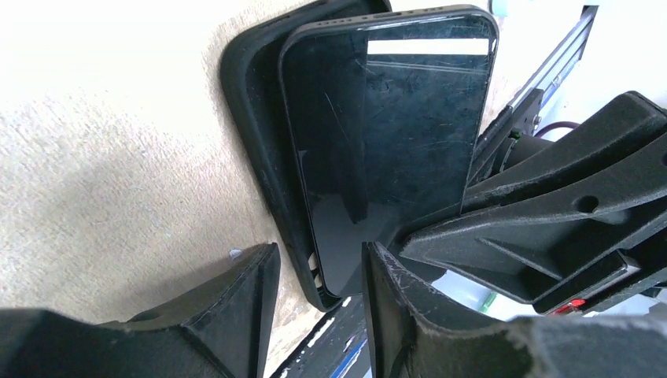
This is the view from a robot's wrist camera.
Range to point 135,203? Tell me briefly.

Close to 99 mm.

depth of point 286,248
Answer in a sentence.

The camera is 159 mm from point 286,248.

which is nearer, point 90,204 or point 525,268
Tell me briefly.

Going with point 90,204.

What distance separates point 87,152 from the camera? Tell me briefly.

Depth: 85 mm.

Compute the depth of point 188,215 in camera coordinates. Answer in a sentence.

The camera is 114 mm from point 188,215.

